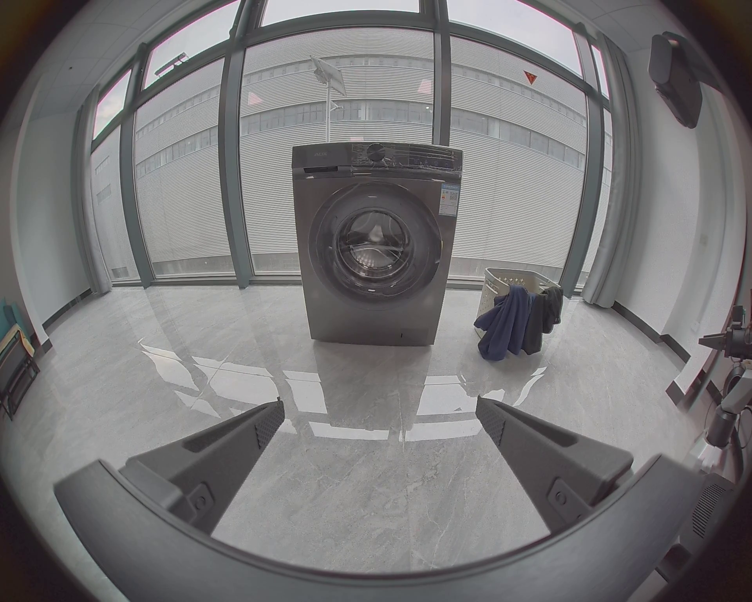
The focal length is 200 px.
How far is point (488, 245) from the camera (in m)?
1.509
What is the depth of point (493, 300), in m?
0.883
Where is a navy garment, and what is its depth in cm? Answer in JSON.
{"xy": [505, 323], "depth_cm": 79.1}
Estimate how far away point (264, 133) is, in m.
1.093
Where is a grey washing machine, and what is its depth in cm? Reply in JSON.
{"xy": [374, 207], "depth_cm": 67.0}
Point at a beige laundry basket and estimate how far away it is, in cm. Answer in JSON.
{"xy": [497, 281], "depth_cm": 84.1}
